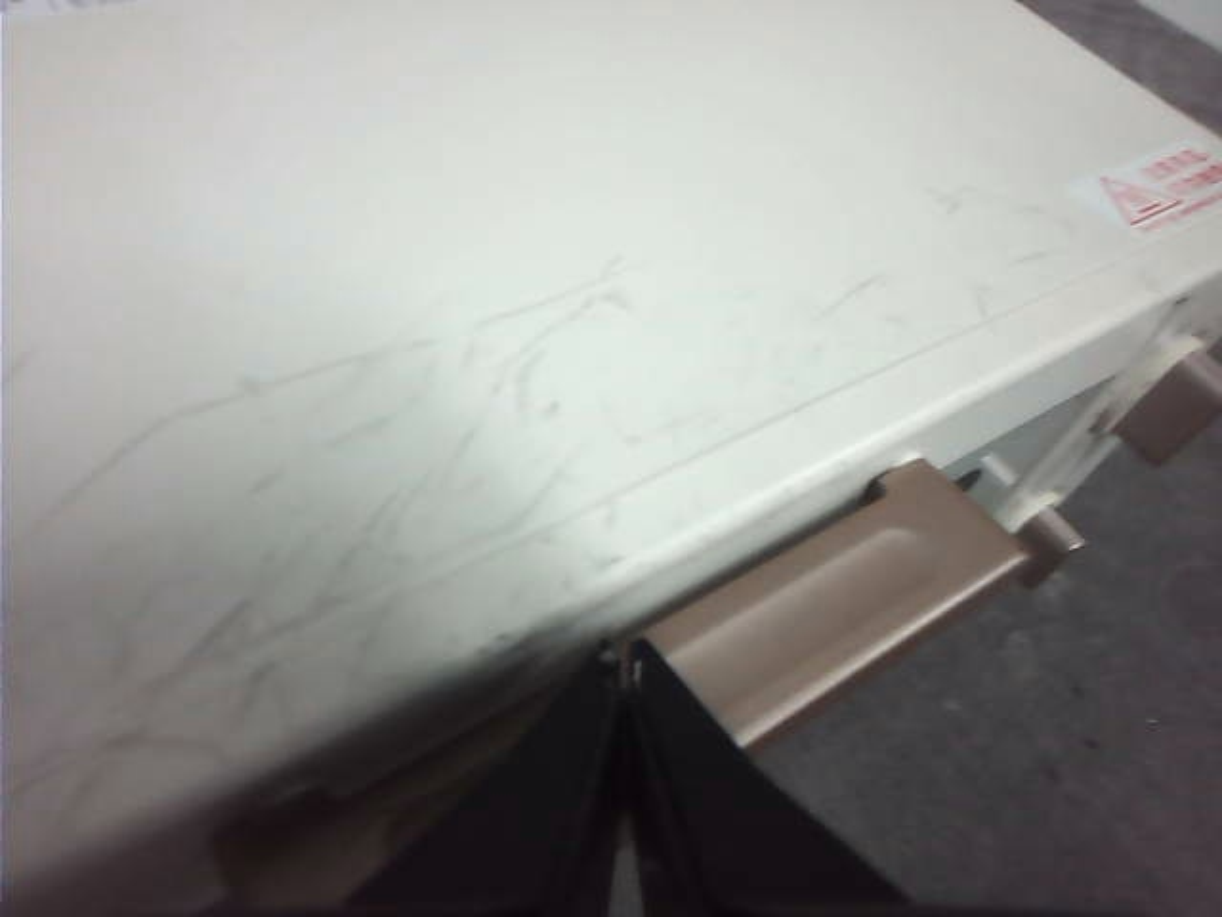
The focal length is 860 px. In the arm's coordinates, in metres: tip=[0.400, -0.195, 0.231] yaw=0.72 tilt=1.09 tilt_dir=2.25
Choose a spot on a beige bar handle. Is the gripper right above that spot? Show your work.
Beige bar handle: pixel (841, 619)
Going straight down, the gripper lands at: (632, 667)
Error right in the image ≈ 0.035 m
Error up in the image ≈ 0.014 m
Image right, in the arm's axes = (cos(yaw), sin(yaw)) = (cos(0.72), sin(0.72)) = (0.752, 0.659)
Image up, in the arm's axes = (-sin(yaw), cos(yaw)) = (-0.659, 0.752)
Move = error right × image right + error up × image up = 0.035 × (0.752, 0.659) + 0.014 × (-0.659, 0.752) = (0.017, 0.034) m
Target = tip + move = (0.400, -0.195) + (0.017, 0.034) = (0.417, -0.161) m
Length of the move = √(0.017² + 0.034²) = 0.038 m
Lined up (within 0.02 m)? 0.038 ≥ 0.02, so no
